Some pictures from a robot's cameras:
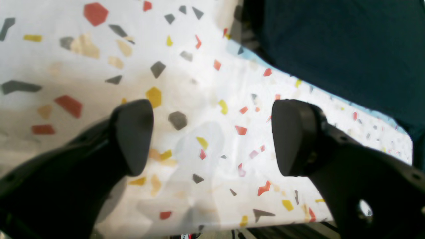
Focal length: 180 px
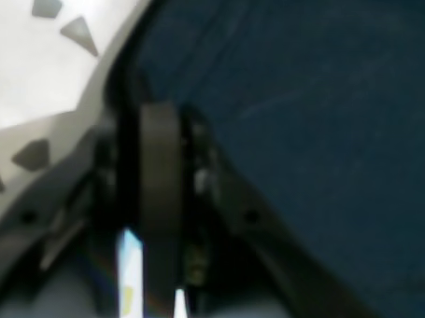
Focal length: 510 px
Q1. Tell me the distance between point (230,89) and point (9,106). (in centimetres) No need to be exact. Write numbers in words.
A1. Six centimetres

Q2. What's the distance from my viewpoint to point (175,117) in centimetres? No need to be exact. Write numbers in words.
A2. Ten centimetres

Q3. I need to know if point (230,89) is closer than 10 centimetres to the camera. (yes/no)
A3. No

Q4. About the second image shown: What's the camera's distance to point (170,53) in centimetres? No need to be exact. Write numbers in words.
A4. Twelve centimetres

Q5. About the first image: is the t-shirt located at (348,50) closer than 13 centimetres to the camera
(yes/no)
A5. No

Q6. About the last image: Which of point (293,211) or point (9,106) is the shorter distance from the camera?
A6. Point (9,106)

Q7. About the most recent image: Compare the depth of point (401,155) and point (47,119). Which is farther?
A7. Point (401,155)

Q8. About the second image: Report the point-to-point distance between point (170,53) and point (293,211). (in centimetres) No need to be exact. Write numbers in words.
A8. Six centimetres

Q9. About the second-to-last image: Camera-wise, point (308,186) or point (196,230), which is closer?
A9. Point (196,230)

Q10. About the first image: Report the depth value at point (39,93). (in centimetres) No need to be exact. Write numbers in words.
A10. Ten centimetres

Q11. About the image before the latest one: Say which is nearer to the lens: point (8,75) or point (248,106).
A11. Point (8,75)

